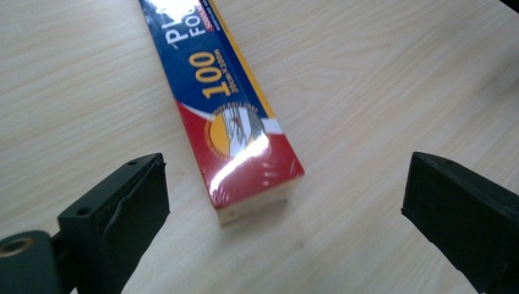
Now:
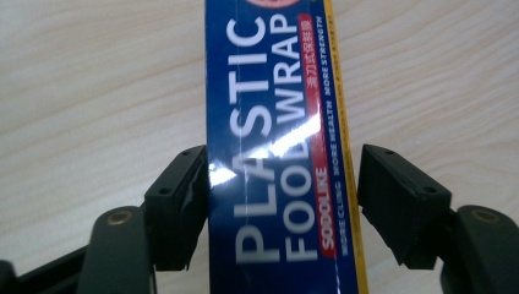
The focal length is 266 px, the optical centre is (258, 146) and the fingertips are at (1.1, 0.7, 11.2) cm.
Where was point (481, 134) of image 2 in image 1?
[328, 51]
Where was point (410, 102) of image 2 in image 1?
[281, 39]
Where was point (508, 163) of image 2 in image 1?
[348, 63]
